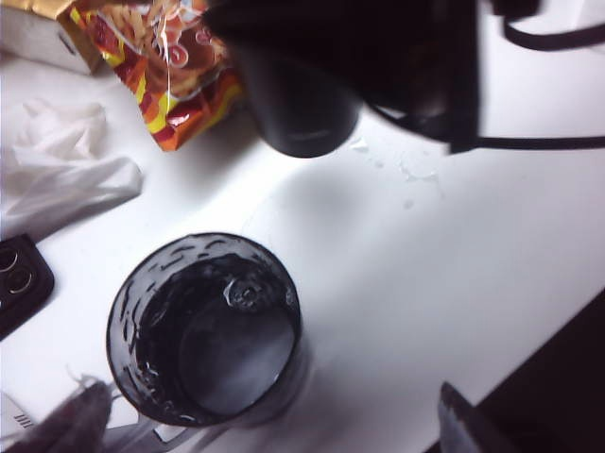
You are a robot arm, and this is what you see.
The distance from the camera to the spot at (x=554, y=260) exceeds that to the spot at (x=171, y=267) by 80 mm.
Measured from the camera, the spot at (x=453, y=99) is 133 mm away.
Relative to the camera, the spot at (x=583, y=260) sits at a depth of 274 mm.
The spot at (x=377, y=321) is at a depth of 262 mm.
The distance from the camera to the spot at (x=198, y=319) is 257 mm.
The distance from the camera to the spot at (x=544, y=139) is 314 mm.
The estimated distance from the spot at (x=583, y=260) to the spot at (x=198, y=319) is 243 mm.
